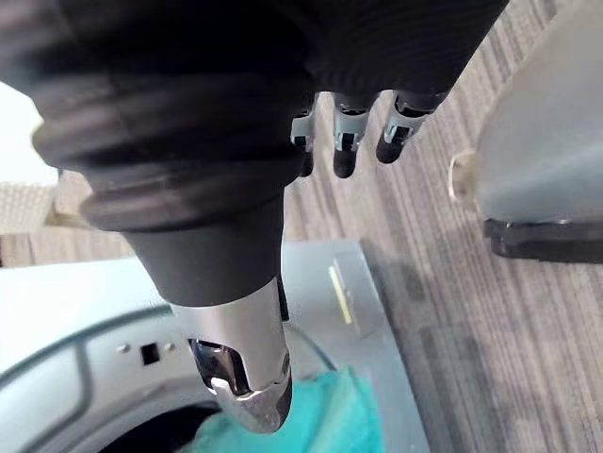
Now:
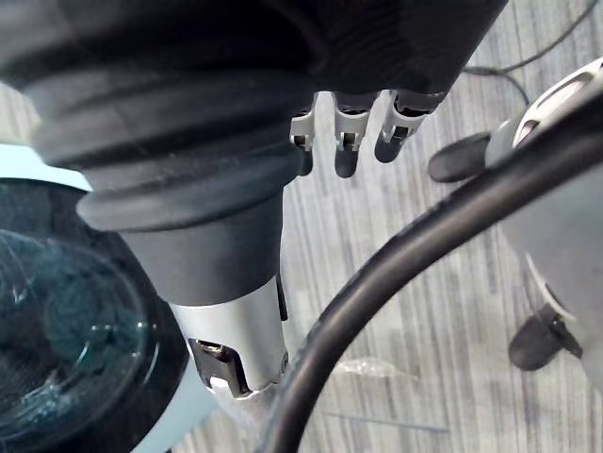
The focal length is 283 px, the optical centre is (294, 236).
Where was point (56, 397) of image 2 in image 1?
out of view
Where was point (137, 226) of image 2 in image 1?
on the gripper
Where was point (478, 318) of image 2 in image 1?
out of view
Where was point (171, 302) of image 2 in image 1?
on the gripper
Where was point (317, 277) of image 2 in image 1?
[563, 371]
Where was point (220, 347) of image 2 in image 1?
on the gripper
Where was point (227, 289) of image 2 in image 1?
on the gripper
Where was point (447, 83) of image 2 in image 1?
on the gripper
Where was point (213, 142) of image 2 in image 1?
on the gripper
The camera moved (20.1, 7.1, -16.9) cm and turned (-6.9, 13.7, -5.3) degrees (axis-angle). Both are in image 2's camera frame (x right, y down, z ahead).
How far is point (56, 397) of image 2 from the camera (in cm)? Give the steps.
In image 1: out of view, so can't triangulate
Depth by eye ≈ 42.0 cm
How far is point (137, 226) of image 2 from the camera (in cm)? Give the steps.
In image 1: it moves with the camera, so can't triangulate
Depth by eye ≈ 5.6 cm
